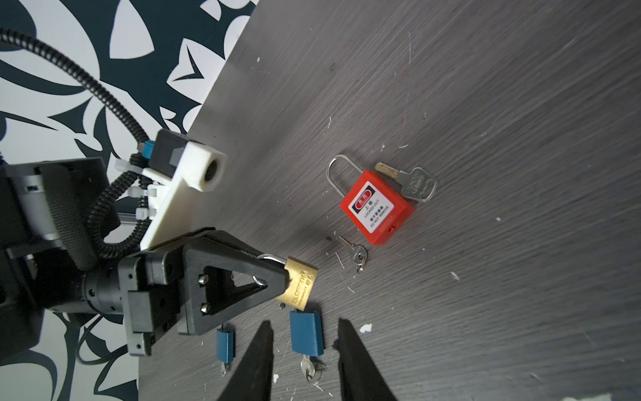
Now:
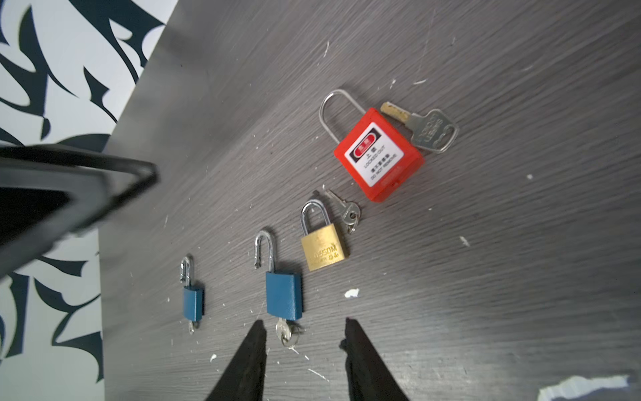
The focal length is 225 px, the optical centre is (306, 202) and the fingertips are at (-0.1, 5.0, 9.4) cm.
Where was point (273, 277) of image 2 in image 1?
[296, 316]
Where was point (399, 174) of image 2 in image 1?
[392, 222]
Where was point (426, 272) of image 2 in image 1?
[427, 305]
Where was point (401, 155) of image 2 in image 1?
[392, 207]
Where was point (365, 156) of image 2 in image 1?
[364, 208]
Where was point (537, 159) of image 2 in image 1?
[501, 205]
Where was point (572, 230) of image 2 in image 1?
[538, 262]
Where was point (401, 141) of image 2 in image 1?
[391, 195]
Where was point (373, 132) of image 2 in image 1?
[369, 189]
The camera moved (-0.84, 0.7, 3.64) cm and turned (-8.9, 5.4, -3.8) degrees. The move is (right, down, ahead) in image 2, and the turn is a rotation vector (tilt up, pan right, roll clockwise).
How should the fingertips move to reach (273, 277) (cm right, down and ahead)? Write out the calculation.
Same point in image 1: (296, 316)
Lens distortion: small
With the camera's turn undone = (296, 316) rotated by (8.9, -5.4, 3.8) degrees = (270, 274)
Parallax in x = 270 - 273 = -3 px, too small to triangulate
Depth: about 20.1 cm
Right of the camera: about -2.9 cm
Down from the camera: about 6.2 cm
Offset = (right, down, depth) - fingertips = (-2.9, 6.2, 20.1) - (-0.1, 5.0, 9.4) = (-2.8, 1.2, 10.7) cm
Between the fingers? no
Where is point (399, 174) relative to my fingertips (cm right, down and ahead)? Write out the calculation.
Same point in image 1: (392, 222)
Lens distortion: small
With the camera's turn undone = (392, 222) rotated by (8.9, -5.4, 3.8) degrees = (368, 192)
Parallax in x = 368 - 399 = -31 px
Pixels from centre = 368 - 306 = 62 px
Depth = (focal length * move right - pixels from centre * move ahead) / parallax = (225 * (-0.84) - 62 * 3.64) / (-31) = (-189 - 225.68) / (-31) = -414.68 / (-31) = 13.4 cm
Right of the camera = (x - centre x) * depth / focal length = (399 - 306) * 13.4 / 225 = 5.5 cm
Down from the camera = (y - centre y) * depth / focal length = (174 - 202) * 13.4 / 225 = -1.7 cm
Offset = (right, down, depth) - fingertips = (5.5, -1.7, 13.4) - (-0.1, 5.0, 9.4) = (5.6, -6.7, 4.0) cm
Between the fingers? no
